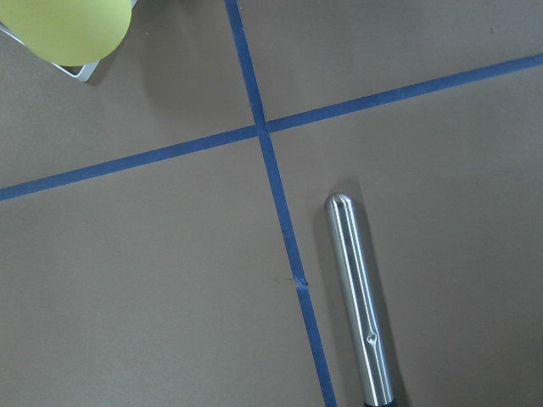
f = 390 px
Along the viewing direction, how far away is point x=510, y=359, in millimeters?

339

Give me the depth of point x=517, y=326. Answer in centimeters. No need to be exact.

34

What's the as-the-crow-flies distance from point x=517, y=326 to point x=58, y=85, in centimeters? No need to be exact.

44

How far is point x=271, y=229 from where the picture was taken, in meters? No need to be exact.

0.34

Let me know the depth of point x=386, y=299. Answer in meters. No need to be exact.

0.34

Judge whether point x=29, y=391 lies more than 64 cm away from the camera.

No

